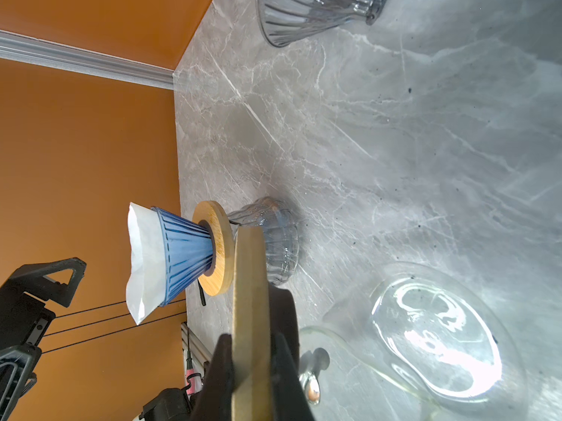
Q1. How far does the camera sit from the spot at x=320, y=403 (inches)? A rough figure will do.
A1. It's roughly 12 in from the lens.

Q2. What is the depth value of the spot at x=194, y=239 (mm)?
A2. Estimated at 244 mm.

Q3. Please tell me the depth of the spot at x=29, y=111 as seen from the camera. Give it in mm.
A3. It's about 555 mm away.

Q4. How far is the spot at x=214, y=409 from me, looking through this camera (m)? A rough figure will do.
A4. About 0.06 m from the camera.

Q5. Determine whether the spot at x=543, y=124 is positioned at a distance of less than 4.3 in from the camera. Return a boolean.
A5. False

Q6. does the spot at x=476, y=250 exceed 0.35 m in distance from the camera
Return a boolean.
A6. False

